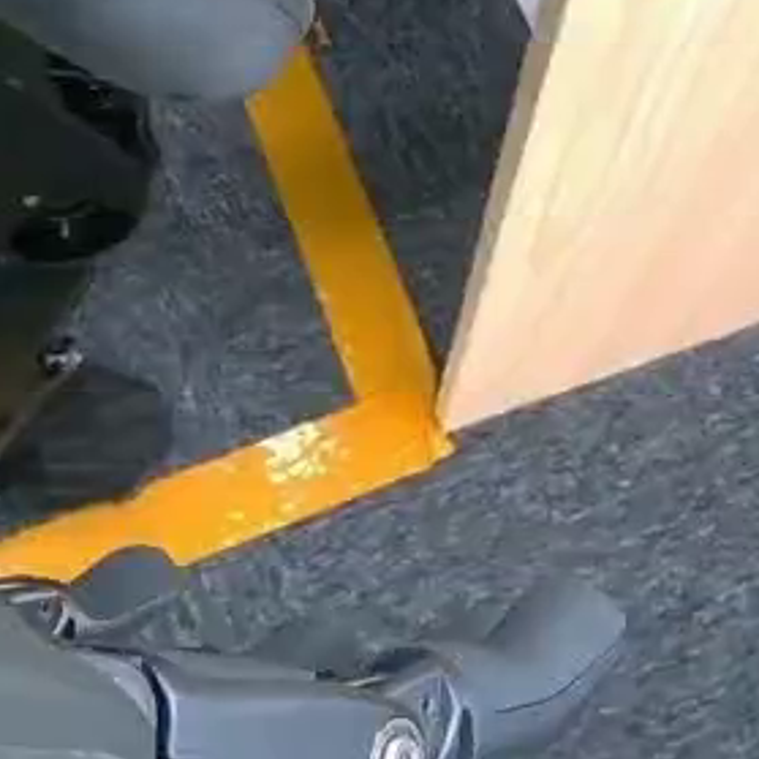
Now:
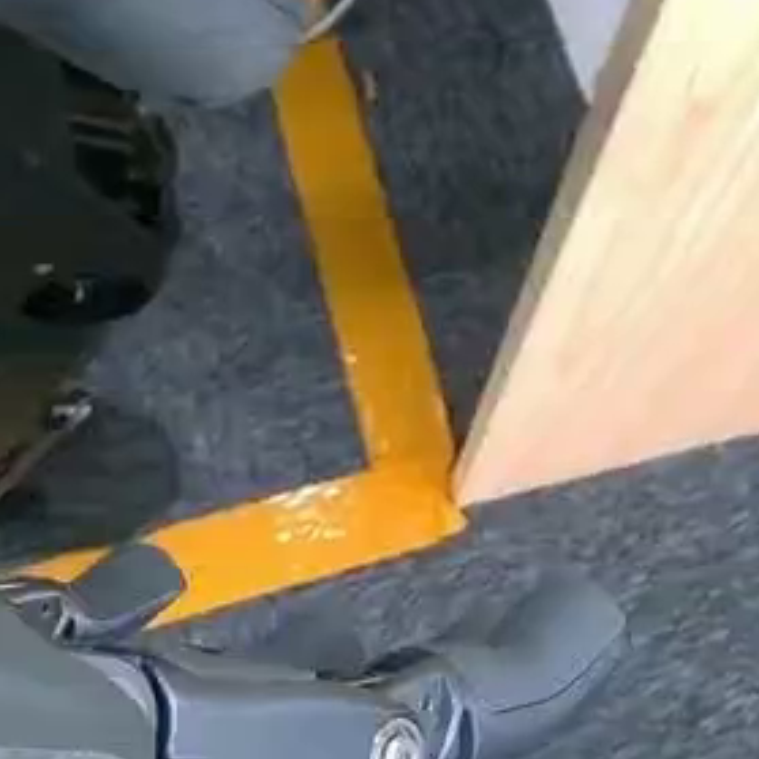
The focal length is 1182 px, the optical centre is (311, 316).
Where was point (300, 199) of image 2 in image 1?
[263, 151]
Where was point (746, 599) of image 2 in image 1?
[729, 495]
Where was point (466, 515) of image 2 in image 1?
[453, 439]
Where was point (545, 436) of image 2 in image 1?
[522, 355]
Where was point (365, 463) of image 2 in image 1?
[351, 399]
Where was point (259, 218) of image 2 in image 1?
[224, 175]
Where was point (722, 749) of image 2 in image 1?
[718, 638]
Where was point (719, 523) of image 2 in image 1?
[696, 425]
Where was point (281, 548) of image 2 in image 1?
[276, 488]
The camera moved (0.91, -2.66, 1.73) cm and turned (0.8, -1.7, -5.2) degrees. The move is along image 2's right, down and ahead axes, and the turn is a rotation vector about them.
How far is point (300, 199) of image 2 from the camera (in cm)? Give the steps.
In image 1: (263, 151)
Lens distortion: small
Without the rotation = (263, 151) rotated by (-0.8, 1.7, 5.2) degrees = (312, 166)
Shift in y = 166 - 199 = -33 px
Pixels from centre = 166 - 316 = -150 px
Depth = (focal length * move down - pixels from centre * move ahead) / shift = (1182 * (-2.66) - (-150) * 1.73) / (-33) = (-3144.12 - (-259.5)) / (-33) = -2884.62 / (-33) = 87.4 cm
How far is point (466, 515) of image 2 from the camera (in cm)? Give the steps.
In image 1: (453, 439)
Lens distortion: small
Without the rotation = (453, 439) rotated by (-0.8, 1.7, 5.2) degrees = (476, 470)
Shift in y = 470 - 515 = -45 px
Pixels from centre = 470 - 316 = 154 px
Depth = (focal length * move down - pixels from centre * move ahead) / shift = (1182 * (-2.66) - 154 * 1.73) / (-45) = (-3144.12 - 266.42) / (-45) = -3410.54 / (-45) = 75.8 cm
